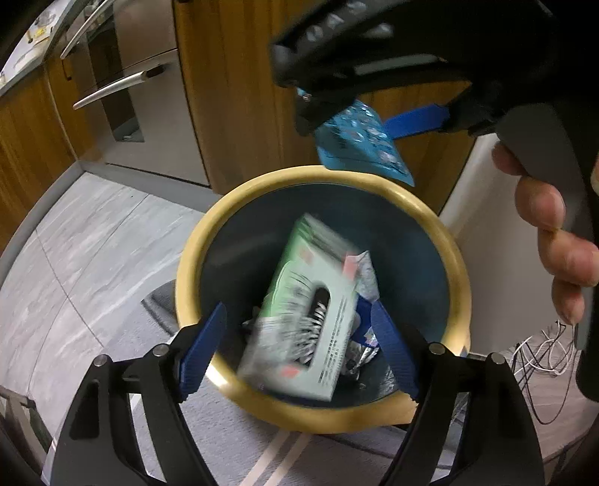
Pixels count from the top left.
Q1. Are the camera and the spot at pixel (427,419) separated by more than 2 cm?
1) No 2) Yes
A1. 2

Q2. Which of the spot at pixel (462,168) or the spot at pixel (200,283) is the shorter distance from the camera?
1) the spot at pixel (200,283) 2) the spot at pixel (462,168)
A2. 1

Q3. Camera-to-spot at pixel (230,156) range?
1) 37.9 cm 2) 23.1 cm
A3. 1

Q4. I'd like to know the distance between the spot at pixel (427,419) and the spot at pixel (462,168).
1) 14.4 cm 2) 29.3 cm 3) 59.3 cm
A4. 2

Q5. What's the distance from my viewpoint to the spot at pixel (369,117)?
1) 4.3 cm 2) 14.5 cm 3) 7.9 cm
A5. 2

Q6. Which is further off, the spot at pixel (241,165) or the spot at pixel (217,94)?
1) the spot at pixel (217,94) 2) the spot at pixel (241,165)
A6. 2

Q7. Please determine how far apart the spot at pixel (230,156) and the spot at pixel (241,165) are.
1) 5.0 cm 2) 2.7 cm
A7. 2

